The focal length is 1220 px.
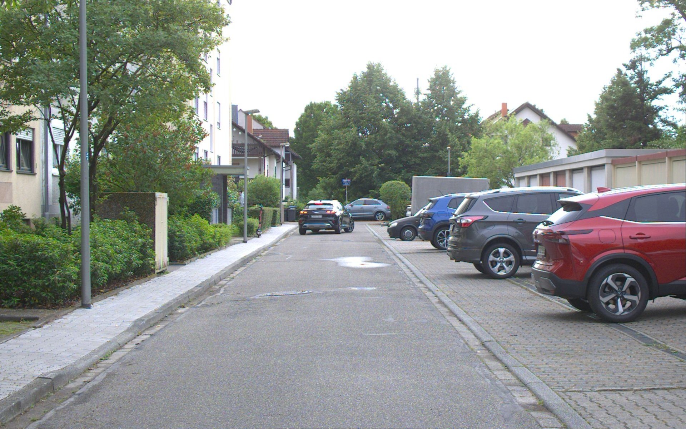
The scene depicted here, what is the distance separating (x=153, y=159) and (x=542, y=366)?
18.5 meters

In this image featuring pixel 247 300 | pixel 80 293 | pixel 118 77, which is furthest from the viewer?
pixel 118 77

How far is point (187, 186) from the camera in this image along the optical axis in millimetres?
29192

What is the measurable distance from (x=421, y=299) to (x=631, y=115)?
4016 centimetres

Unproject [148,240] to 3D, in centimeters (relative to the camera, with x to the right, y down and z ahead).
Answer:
(-318, 50, 2020)

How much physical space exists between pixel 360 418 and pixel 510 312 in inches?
320

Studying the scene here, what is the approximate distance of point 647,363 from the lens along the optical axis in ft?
36.8

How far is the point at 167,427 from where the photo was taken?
816cm

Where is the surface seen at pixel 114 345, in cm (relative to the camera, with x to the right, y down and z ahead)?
(-233, 138, 1256)

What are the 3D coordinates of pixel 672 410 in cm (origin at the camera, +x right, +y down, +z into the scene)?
(232, 139, 857)

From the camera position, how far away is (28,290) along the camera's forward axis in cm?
1522

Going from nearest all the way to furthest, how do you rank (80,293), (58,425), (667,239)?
(58,425) → (667,239) → (80,293)

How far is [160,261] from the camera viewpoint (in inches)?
854

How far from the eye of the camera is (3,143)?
25.9m

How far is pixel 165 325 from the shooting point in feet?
48.9

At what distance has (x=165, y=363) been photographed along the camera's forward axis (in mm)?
11415

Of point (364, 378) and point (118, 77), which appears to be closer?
point (364, 378)

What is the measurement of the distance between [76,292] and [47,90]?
4.58m

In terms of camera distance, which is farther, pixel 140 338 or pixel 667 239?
pixel 667 239

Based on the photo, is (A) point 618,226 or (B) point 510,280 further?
(B) point 510,280

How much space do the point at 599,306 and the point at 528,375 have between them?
4.50 metres

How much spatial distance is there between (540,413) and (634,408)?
662 millimetres

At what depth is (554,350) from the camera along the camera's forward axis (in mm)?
12272
